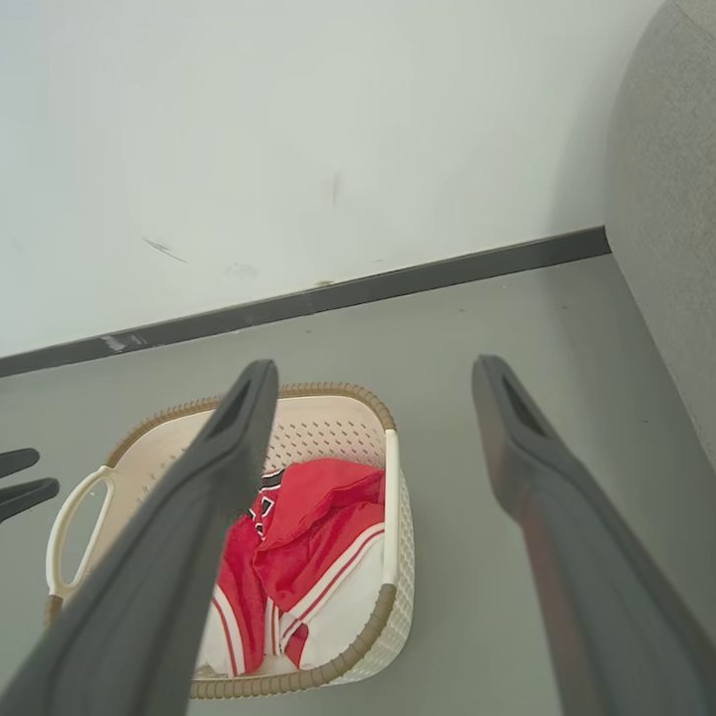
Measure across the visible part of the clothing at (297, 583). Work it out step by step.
Physical size ≈ 17.3 cm
Endpoints: (281, 654), (327, 459)
Apparent size = √((327 - 281)² + (654 - 459)²) = 200 px
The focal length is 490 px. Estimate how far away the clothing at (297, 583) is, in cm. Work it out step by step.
Distance = focal length · physical size / apparent size = 490 · 17.3 / 200 = 42.4 cm
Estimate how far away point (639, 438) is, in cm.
45.6
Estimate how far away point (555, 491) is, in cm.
7.2
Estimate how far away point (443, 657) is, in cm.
39.9
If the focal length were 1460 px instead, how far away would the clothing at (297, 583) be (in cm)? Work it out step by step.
Distance = focal length · physical size / apparent size = 1460 · 17.3 / 200 = 126.3 cm
